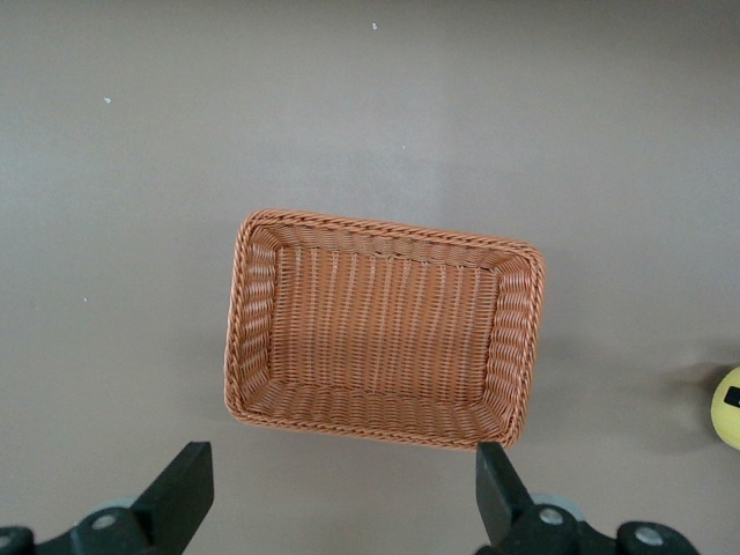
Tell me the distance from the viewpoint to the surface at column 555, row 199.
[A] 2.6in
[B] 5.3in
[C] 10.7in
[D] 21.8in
[D]
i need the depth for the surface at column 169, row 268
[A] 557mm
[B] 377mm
[A]
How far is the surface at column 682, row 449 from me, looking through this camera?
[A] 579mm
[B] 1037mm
[A]
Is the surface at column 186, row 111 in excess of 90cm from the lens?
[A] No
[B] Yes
[A]
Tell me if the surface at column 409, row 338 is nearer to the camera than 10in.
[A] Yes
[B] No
[B]
